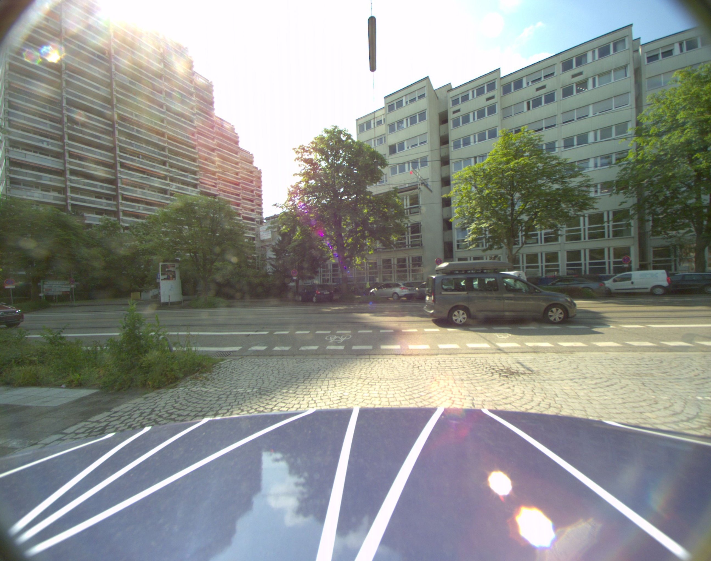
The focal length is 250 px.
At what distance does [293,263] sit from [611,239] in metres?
31.6

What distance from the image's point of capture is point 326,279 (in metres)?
33.7

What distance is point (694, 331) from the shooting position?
6.40 m

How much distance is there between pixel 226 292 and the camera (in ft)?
88.2

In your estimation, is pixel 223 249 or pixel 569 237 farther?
pixel 569 237

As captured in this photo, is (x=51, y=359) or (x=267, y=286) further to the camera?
(x=267, y=286)

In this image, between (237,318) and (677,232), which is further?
(677,232)

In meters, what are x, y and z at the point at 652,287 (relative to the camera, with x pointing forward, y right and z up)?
(16.39, 19.44, -0.25)

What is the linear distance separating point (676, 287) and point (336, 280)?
29.5 metres

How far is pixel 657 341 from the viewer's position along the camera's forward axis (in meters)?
5.73

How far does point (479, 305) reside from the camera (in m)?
7.37

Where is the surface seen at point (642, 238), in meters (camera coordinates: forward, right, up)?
(23.72, 27.09, 4.23)

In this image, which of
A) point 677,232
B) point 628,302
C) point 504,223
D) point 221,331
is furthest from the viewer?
point 677,232

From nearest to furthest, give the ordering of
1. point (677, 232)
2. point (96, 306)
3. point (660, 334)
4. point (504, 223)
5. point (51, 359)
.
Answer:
point (51, 359), point (660, 334), point (504, 223), point (677, 232), point (96, 306)

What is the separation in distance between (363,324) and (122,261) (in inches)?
1664

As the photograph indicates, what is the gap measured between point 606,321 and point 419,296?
248 inches

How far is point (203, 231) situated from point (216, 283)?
348 inches

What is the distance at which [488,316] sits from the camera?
7.38m

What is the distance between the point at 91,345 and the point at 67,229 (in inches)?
1235

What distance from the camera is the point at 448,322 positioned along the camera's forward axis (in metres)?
7.50

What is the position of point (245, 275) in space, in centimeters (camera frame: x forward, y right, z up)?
(2979, -1335, 92)

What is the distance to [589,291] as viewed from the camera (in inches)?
636

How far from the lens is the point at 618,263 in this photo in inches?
974
